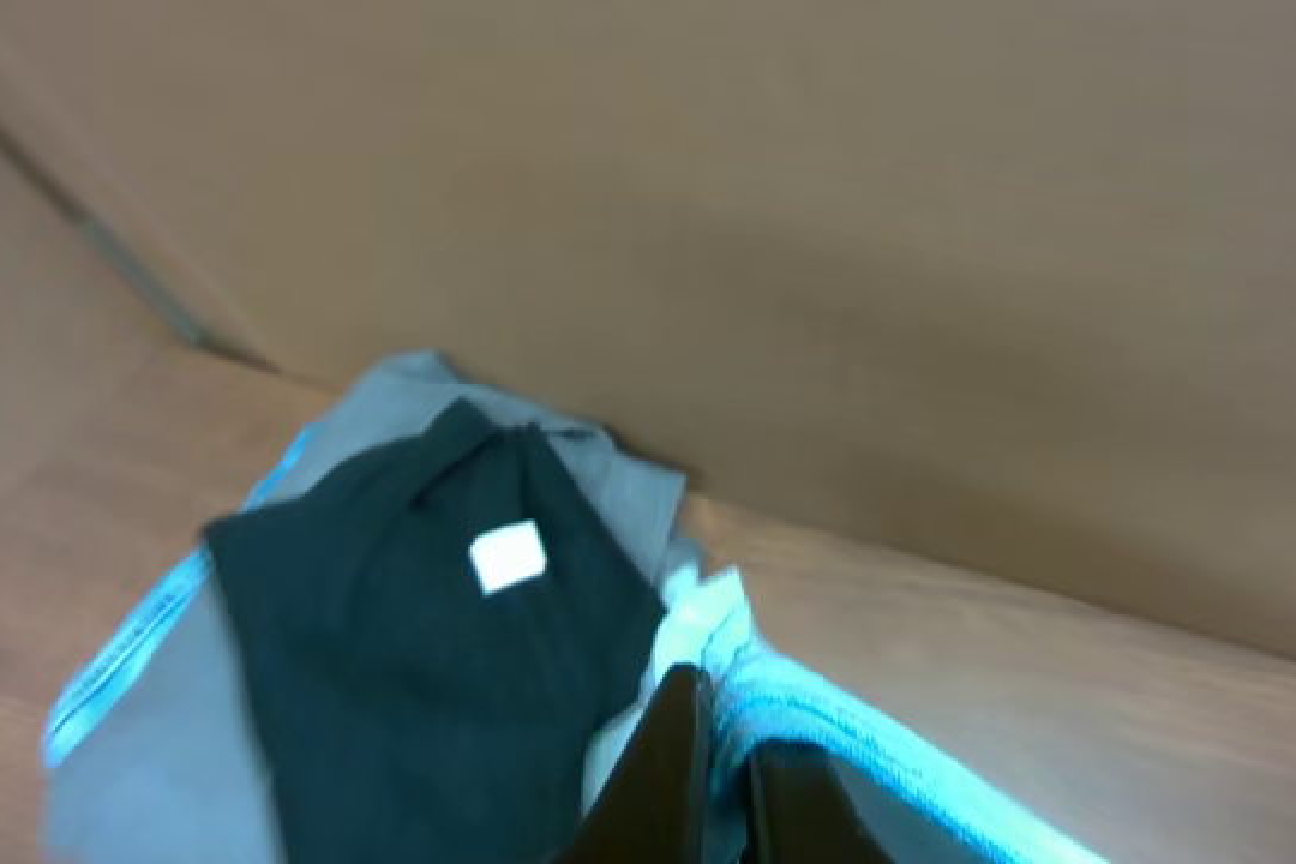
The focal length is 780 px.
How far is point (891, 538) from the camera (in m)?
0.532
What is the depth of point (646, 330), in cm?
43.1
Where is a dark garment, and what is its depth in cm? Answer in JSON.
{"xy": [435, 692], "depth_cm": 39.2}
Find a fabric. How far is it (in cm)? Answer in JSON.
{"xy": [159, 776], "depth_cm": 38.6}
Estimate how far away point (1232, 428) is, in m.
0.356
